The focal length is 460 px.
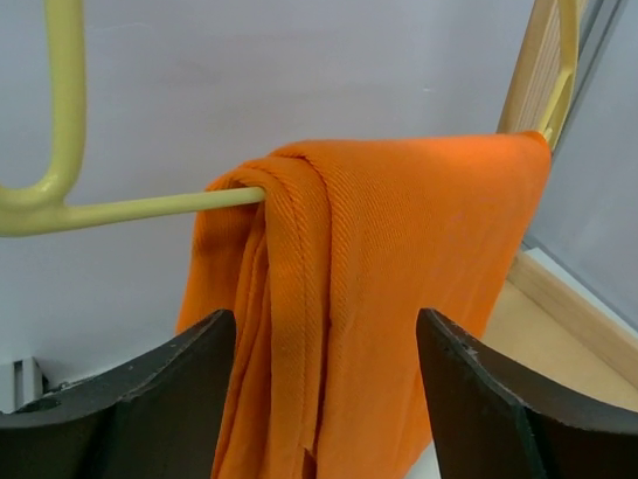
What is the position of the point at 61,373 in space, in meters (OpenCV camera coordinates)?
(-0.308, 0.160, 0.549)

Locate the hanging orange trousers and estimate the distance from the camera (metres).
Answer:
(372,277), 0.168 metres

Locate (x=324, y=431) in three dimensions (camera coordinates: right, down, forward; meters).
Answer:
(0.002, 0.081, 0.189)

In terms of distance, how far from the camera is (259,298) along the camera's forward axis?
152mm

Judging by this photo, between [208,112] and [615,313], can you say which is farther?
[615,313]

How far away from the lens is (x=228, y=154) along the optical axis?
0.473 meters

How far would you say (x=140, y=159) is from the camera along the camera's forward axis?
437mm

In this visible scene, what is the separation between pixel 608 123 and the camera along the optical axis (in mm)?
600

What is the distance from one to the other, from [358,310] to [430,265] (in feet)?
0.169

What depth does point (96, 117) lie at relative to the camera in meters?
0.398

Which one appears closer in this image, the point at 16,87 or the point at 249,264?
the point at 249,264

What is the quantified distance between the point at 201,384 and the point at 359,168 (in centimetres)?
8.7

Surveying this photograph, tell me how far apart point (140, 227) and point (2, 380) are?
22.7cm

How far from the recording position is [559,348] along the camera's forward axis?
55.8 centimetres

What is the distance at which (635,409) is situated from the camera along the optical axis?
19.59 inches

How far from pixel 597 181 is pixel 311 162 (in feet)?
2.060

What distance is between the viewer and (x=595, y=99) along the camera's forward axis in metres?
0.610

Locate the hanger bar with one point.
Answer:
(115,210)

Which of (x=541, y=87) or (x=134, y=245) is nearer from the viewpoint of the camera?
(x=541, y=87)
